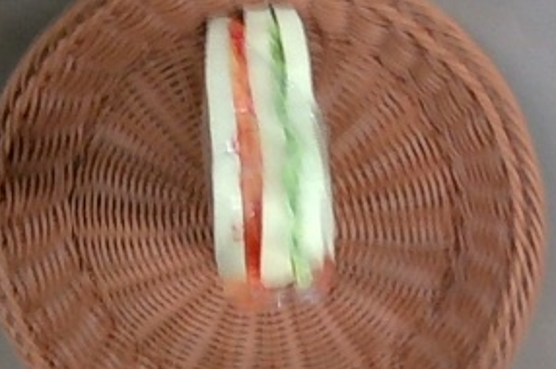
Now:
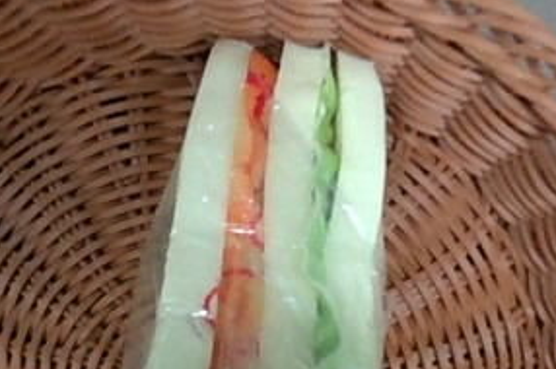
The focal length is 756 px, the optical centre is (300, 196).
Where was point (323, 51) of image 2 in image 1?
[266, 11]
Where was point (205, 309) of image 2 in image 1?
[233, 148]
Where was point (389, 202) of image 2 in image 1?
[330, 83]
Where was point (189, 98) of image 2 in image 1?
[204, 55]
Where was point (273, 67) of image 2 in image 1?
[243, 26]
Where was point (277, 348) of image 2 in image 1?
[269, 155]
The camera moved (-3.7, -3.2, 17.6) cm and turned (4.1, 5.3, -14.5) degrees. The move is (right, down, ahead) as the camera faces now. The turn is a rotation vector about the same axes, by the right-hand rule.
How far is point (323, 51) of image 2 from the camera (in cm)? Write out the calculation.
In image 1: (266, 11)
Lens distortion: small
Corrected for the turn = (266, 11) rotated by (-4.1, -5.3, 14.5) degrees = (238, 55)
Shift in x = 238 − 323 = -85 px
Pixels from centre = 238 − 300 = -62 px
Depth = (focal length × move right − pixels from centre × move ahead) ÷ shift = (756 × (-3.7) − (-62) × 17.6) ÷ (-85) = (-2797.2 − (-1091.2)) ÷ (-85) = -1706 ÷ (-85) = 20.1 cm
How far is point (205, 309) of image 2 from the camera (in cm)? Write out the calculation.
In image 1: (233, 148)
Lens distortion: small
Corrected for the turn = (233, 148) rotated by (-4.1, -5.3, 14.5) degrees = (170, 177)
Shift in y = 177 − 309 = -132 px
Pixels from centre = 177 − 196 = -19 px
Depth = (focal length × move down − pixels from centre × move ahead) ÷ shift = (756 × (-3.2) − (-19) × 17.6) ÷ (-132) = (-2419.2 − (-334.4)) ÷ (-132) = -2084.8 ÷ (-132) = 15.8 cm
